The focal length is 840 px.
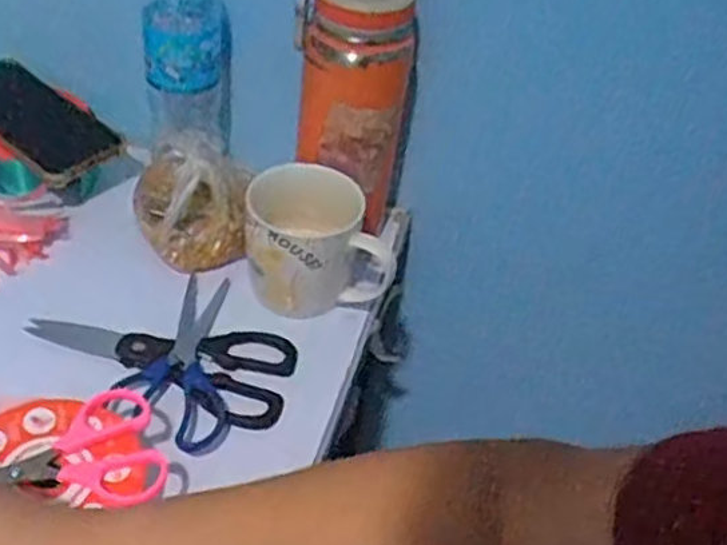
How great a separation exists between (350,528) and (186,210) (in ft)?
1.146

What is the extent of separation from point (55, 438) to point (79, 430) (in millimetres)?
15

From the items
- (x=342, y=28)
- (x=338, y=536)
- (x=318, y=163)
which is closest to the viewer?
(x=338, y=536)

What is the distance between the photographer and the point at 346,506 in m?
0.390

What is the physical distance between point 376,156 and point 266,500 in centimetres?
32.5

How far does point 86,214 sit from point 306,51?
0.788 ft

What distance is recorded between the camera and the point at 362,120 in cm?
62.3

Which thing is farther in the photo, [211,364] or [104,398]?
[211,364]

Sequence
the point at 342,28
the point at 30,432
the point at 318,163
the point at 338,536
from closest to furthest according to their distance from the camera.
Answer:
the point at 338,536, the point at 30,432, the point at 342,28, the point at 318,163

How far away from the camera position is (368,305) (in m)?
0.649

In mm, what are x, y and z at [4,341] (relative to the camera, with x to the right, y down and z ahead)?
(-262, 50, 591)

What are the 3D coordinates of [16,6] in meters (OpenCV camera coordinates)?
(-0.328, -0.252, 0.787)

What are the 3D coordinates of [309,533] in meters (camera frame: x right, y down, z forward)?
(-0.025, 0.121, 0.382)

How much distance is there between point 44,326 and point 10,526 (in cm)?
28.4

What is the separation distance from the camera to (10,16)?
797 mm

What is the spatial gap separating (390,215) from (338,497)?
40.5 cm

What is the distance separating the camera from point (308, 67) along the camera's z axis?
0.623 metres

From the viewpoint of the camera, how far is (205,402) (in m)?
0.569

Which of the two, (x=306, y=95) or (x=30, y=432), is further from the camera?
(x=306, y=95)

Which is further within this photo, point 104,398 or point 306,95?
point 306,95

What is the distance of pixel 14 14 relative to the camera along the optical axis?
0.794 meters

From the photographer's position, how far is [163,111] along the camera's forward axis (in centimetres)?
75.0

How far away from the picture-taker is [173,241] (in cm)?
66.0
